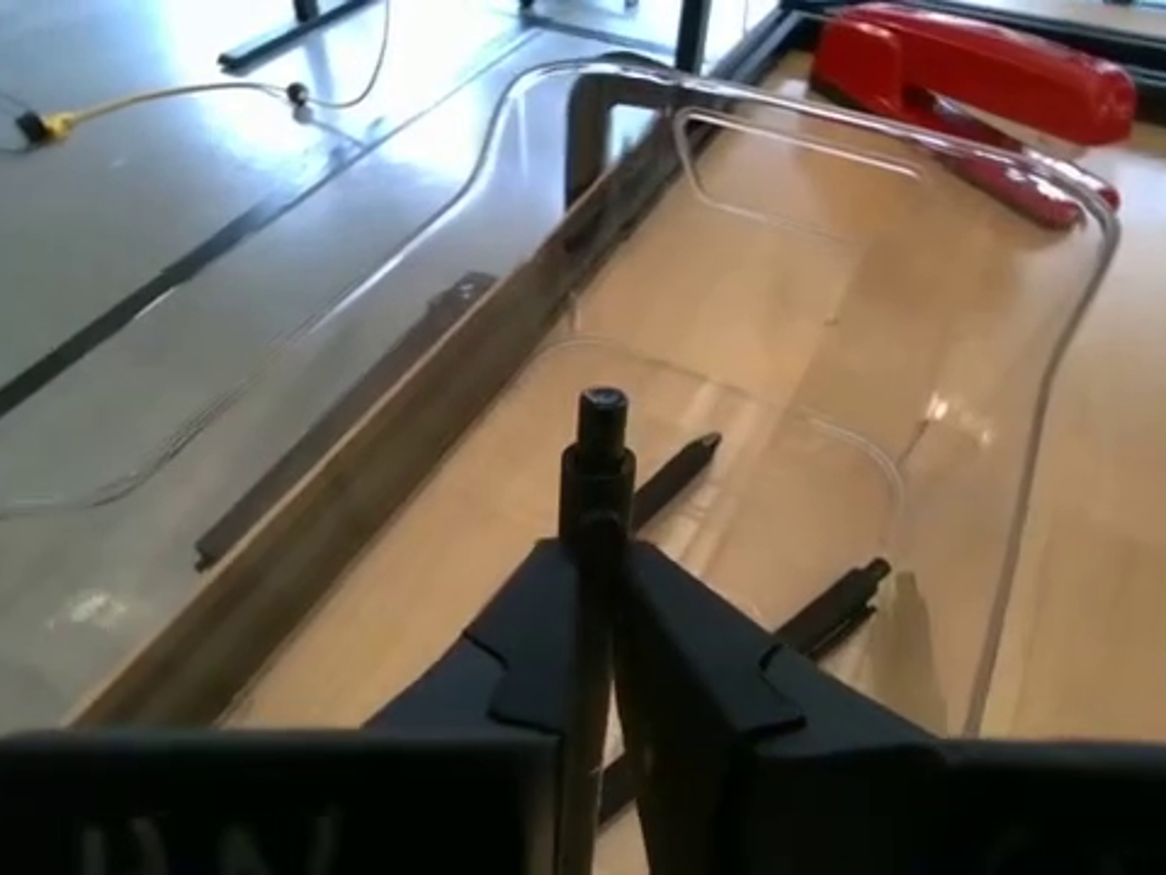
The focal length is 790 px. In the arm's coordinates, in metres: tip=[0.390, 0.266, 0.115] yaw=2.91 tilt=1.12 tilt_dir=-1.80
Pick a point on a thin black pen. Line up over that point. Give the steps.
Thin black pen: at (596, 526)
Going straight down, the gripper lands at: (599, 583)
Error right in the image ≈ -0.001 m
Error up in the image ≈ 0.001 m
Image right, in the arm's axes = (cos(yaw), sin(yaw)) = (cos(2.91), sin(2.91)) = (-0.973, 0.230)
Image up, in the arm's axes = (-sin(yaw), cos(yaw)) = (-0.230, -0.973)
Move = error right × image right + error up × image up = -0.001 × (-0.973, 0.230) + 0.001 × (-0.230, -0.973) = (0.001, -0.001) m
Goal = tip + move = (0.390, 0.266) + (0.001, -0.001) = (0.391, 0.265) m
Length of the move = √(0.001² + (-0.001)²) = 0.001 m
Lined up to begin with (within 0.02 m)? 0.001 < 0.02, so yes
